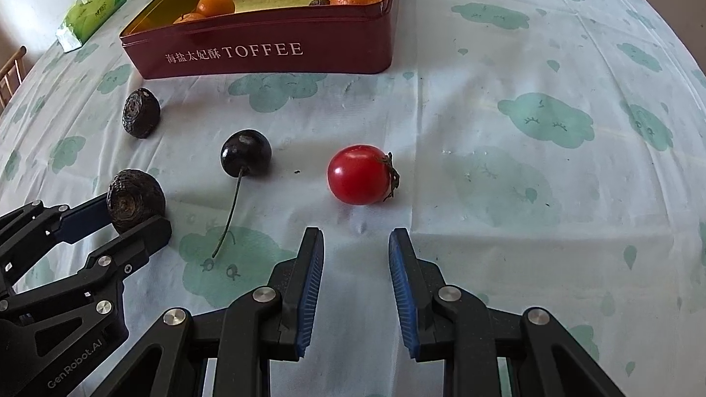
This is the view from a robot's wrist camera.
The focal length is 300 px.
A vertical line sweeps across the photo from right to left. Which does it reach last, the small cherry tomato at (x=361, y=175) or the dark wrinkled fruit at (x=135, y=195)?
the dark wrinkled fruit
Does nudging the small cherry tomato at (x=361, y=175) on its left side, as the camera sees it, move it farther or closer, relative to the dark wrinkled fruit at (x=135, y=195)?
farther
